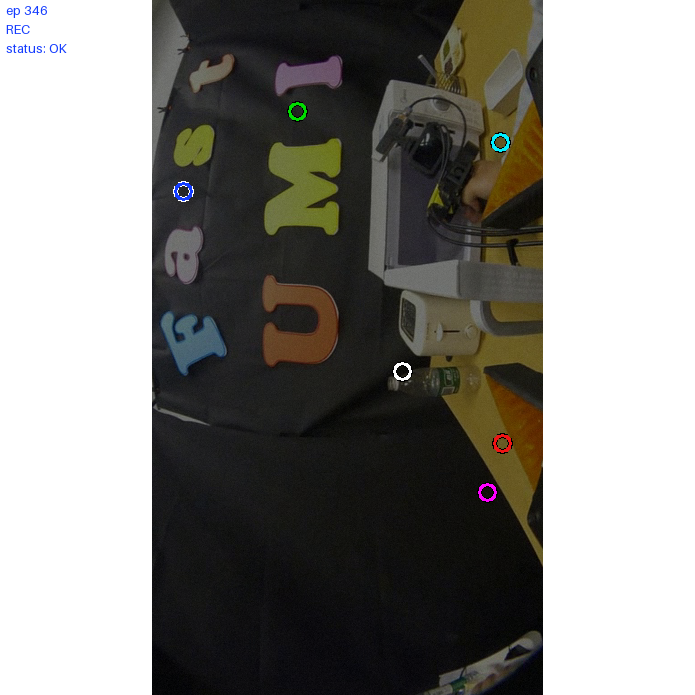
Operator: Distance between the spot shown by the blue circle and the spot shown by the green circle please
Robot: 57.4 centimetres
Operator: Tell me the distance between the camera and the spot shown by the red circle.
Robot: 42.6 centimetres
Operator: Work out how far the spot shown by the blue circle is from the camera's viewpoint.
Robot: 80.8 centimetres
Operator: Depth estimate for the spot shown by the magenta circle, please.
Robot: 73.9 centimetres
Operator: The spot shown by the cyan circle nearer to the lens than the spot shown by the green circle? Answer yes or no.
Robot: yes
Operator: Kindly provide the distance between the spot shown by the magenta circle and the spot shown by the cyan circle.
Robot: 95.0 centimetres
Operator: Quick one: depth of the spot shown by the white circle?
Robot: 94.0 centimetres
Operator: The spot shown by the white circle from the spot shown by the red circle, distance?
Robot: 53.3 centimetres
